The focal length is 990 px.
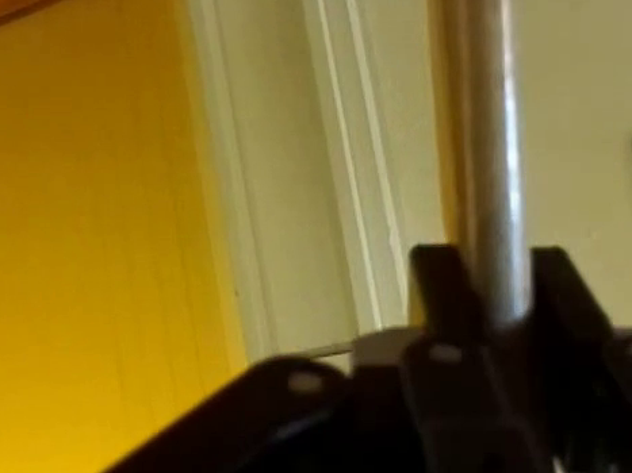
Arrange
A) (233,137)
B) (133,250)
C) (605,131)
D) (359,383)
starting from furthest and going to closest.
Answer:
1. (133,250)
2. (233,137)
3. (605,131)
4. (359,383)

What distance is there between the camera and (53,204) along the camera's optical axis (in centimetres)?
251.2

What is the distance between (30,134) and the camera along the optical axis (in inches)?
99.99

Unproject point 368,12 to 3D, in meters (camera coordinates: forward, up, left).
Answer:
(1.238, 0.283, -0.066)

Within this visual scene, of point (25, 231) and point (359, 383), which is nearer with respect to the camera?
point (359, 383)

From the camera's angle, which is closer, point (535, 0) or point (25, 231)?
point (535, 0)

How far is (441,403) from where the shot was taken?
0.383 ft

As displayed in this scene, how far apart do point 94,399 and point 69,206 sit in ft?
1.588

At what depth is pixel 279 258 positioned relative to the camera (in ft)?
4.305

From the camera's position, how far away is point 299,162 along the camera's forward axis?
1302 mm

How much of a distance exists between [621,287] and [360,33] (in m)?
0.442

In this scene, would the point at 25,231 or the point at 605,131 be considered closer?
the point at 605,131

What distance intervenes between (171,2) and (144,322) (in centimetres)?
77.5

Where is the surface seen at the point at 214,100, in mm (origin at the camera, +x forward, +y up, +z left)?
(1359, 188, 140)

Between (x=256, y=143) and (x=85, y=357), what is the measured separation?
1.309m

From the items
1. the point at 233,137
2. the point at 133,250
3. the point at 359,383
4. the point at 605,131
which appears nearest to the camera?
the point at 359,383

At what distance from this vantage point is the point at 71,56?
2.484 m

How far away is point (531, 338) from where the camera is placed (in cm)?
15.3

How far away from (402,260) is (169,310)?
1.246 m

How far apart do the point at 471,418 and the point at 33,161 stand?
2548 mm

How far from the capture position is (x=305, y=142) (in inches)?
51.20

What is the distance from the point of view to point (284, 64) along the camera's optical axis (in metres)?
1.317

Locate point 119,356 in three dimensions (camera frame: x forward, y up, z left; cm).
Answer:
(242.9, -29.0, 47.7)
